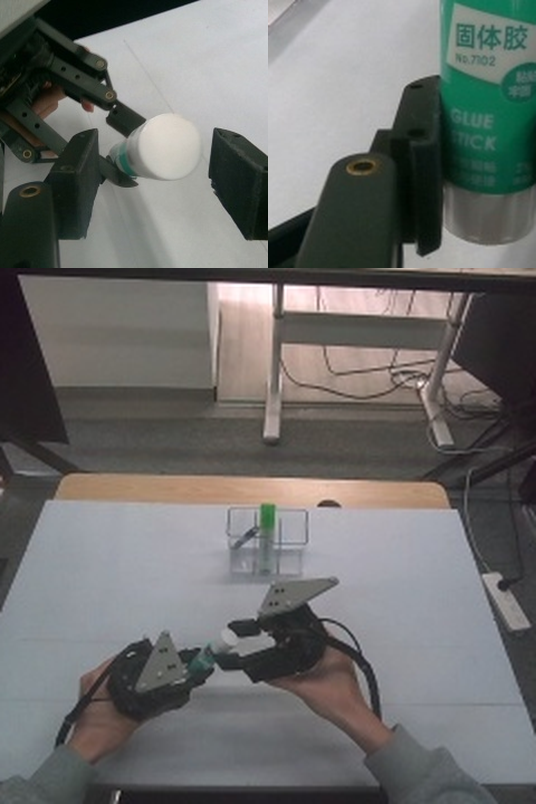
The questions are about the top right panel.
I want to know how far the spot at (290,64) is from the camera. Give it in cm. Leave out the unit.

24.9

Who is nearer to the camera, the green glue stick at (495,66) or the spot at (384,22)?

green glue stick at (495,66)

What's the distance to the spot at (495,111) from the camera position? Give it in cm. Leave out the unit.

9.2

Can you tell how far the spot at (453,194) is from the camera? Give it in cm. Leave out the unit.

10.7

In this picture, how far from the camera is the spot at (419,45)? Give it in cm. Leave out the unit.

22.3

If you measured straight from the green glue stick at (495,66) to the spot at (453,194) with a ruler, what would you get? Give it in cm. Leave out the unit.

3.8

